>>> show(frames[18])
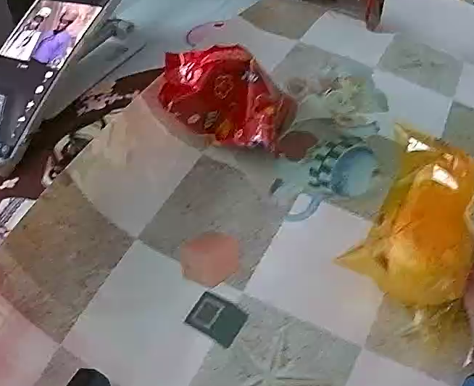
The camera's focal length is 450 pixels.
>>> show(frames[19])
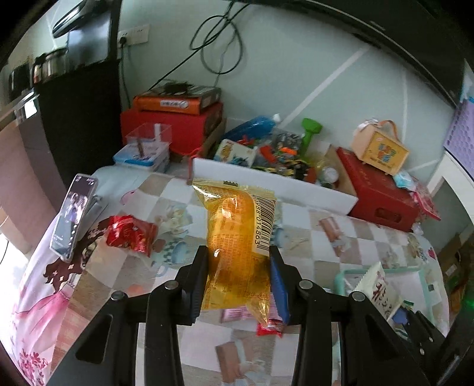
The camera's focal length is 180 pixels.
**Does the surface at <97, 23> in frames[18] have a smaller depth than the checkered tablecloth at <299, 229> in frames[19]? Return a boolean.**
true

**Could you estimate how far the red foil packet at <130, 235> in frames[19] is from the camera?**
24.0 centimetres

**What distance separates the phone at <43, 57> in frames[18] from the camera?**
27.5 centimetres

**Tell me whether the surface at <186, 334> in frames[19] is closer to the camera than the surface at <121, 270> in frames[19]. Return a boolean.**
true

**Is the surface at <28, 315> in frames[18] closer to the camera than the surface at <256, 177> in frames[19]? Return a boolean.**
true

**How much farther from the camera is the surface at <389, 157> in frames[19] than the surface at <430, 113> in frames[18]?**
19.0 centimetres

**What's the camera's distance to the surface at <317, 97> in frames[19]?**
50.2 centimetres

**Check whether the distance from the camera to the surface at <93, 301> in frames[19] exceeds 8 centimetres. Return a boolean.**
true

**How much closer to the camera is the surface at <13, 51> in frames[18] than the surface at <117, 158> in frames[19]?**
13.9 centimetres

